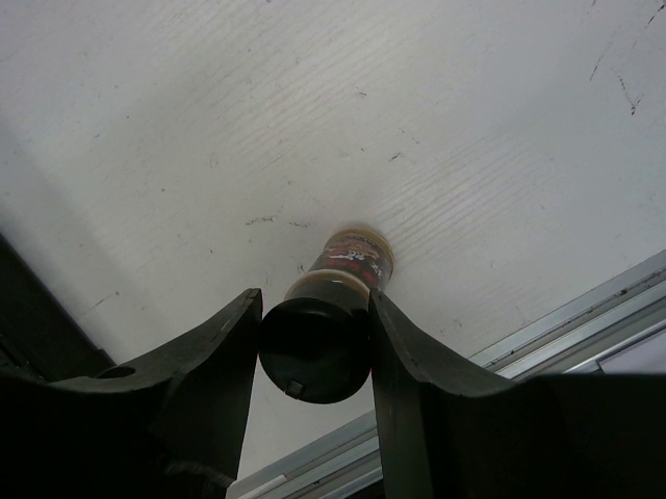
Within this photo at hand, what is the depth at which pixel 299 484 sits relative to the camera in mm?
286

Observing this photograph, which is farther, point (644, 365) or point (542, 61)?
point (644, 365)

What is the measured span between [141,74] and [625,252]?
0.287 metres

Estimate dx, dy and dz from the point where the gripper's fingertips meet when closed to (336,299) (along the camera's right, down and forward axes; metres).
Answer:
(0.007, -0.002, -0.012)

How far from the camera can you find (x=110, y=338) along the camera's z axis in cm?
25.7

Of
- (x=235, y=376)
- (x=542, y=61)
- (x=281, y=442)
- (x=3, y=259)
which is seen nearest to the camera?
(x=235, y=376)

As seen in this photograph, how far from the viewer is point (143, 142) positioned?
224mm

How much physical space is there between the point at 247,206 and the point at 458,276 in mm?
129

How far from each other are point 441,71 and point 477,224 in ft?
0.276

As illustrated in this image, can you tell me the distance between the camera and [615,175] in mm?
220

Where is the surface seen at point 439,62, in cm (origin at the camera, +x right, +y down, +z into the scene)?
(5.5, -9.9, 20.8)

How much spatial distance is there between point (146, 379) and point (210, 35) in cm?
19.6

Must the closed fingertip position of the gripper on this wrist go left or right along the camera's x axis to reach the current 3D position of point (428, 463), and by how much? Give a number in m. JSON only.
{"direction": "right", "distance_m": 0.021}

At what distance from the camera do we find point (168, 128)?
0.221 m

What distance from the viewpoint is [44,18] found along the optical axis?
0.208m

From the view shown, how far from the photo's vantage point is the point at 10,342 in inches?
8.05

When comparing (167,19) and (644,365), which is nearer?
(167,19)

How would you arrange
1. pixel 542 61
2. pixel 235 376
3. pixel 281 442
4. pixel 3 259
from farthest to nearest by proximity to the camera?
pixel 281 442, pixel 3 259, pixel 542 61, pixel 235 376

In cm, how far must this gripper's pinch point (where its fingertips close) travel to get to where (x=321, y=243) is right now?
9.0

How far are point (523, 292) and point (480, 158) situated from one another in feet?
0.276

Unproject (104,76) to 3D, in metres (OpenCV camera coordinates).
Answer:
(-0.122, -0.096, 0.215)

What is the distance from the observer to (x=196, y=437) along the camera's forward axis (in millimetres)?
78

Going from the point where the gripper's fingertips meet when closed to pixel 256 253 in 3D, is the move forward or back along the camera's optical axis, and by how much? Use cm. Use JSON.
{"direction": "forward", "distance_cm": 8.9}

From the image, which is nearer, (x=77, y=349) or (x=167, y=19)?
(x=167, y=19)

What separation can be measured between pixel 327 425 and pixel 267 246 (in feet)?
0.417

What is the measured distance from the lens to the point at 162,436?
0.062 metres

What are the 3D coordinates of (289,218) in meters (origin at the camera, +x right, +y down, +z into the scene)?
(-0.025, -0.021, 0.233)
